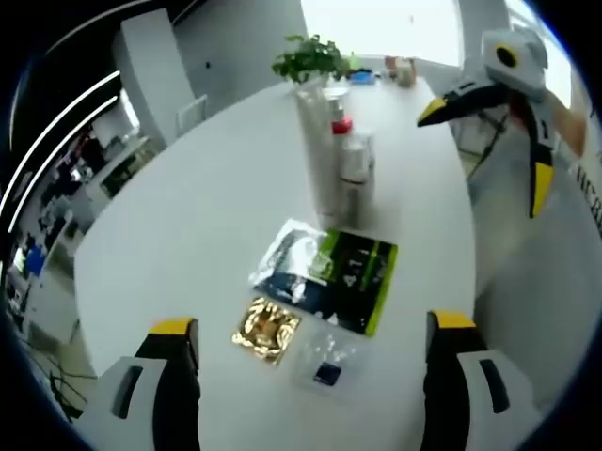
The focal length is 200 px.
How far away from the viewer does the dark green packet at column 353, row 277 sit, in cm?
Around 22 cm.

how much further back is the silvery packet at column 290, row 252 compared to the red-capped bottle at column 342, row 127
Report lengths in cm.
Around 5 cm.

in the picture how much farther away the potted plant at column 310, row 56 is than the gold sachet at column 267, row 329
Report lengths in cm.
Around 49 cm.

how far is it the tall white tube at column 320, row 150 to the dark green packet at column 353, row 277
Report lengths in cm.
Around 14 cm.

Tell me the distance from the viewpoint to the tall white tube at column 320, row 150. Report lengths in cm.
Around 18 cm.

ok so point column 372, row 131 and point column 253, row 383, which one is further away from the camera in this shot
Point column 372, row 131.

